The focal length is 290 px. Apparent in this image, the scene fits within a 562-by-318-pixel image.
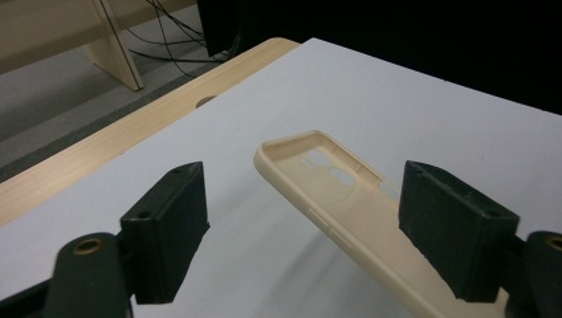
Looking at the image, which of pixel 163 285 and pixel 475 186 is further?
pixel 475 186

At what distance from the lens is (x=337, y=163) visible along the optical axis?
0.693 ft

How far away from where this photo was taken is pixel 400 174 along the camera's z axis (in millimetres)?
318

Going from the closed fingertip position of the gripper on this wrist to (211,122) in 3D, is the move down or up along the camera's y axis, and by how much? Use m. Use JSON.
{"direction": "up", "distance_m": 0.057}

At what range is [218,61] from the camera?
1802 millimetres

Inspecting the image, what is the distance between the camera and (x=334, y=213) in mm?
175

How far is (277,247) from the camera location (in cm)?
26.4

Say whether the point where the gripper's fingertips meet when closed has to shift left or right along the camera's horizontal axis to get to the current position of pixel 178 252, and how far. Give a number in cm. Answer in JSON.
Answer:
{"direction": "left", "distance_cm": 3.7}

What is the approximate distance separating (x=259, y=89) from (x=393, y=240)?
0.323 metres

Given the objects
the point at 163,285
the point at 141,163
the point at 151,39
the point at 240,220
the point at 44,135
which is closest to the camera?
the point at 163,285

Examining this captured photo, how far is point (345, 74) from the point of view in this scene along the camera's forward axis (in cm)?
45.4

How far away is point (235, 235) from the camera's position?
0.897 feet

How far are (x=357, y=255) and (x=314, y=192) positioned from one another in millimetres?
55

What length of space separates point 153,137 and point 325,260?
26.6 cm

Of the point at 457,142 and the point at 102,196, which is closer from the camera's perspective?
the point at 102,196

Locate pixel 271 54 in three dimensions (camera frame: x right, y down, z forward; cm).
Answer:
(-1.8, -20.1, 55.2)

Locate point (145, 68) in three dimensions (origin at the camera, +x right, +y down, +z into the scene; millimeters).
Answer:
(-862, -580, 1823)

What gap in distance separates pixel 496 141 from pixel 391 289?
31.4 centimetres

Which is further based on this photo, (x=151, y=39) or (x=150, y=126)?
(x=151, y=39)

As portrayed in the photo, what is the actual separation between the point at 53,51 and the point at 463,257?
5.575 feet

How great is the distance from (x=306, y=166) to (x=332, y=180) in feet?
0.065

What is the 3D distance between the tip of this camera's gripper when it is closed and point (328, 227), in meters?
0.039

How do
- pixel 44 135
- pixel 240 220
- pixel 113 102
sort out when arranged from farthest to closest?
pixel 113 102 → pixel 44 135 → pixel 240 220

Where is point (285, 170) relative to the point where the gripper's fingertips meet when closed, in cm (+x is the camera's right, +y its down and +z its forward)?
(-0.6, 0.0, 7.3)

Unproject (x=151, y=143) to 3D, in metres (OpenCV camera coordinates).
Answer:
(-0.164, -0.020, 0.365)

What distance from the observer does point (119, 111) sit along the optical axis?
152.6 centimetres

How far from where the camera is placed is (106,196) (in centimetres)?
30.9
